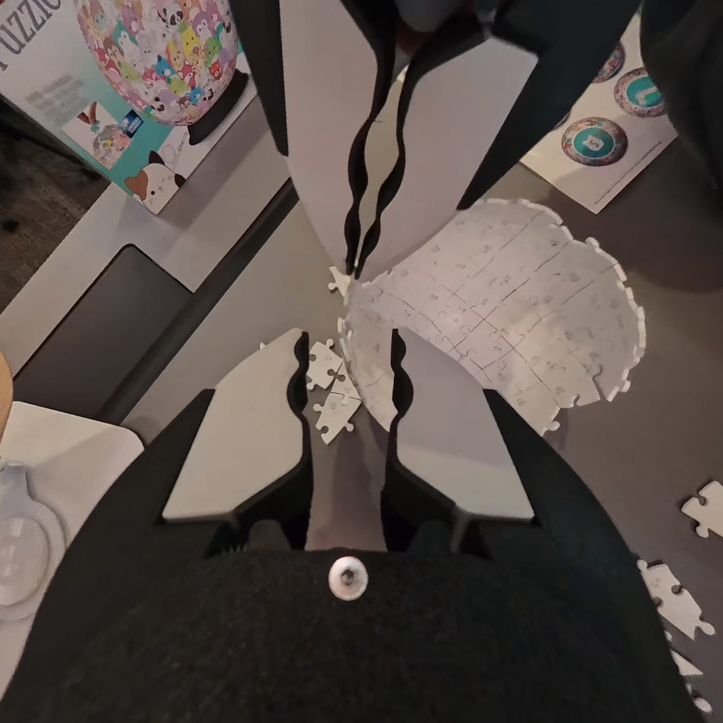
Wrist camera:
**Question:** What distance is the surface at column 335, row 389 from the camera at, in centimetres? Use a full sentence.
**Answer:** The distance between the lens and the surface at column 335, row 389 is 24.3 centimeters.

**Question:** What distance is the surface at column 227, row 486 from the camera at, in centimetres? Use a full sentence.
**Answer:** The distance between the lens and the surface at column 227, row 486 is 6.6 centimeters.

**Question:** What distance is the surface at column 231, row 92 from the camera at, in centimetres? Use a full sentence.
**Answer:** The distance between the lens and the surface at column 231, row 92 is 28.1 centimeters.

**Question:** What distance is the surface at column 270, row 437 from the camera at, in centimetres? Use a full sentence.
**Answer:** The distance between the lens and the surface at column 270, row 437 is 7.7 centimeters.

**Question:** What distance is the surface at column 37, row 164 from the camera at, in centimetres? Use a full sentence.
**Answer:** The distance between the lens and the surface at column 37, row 164 is 122.8 centimeters.

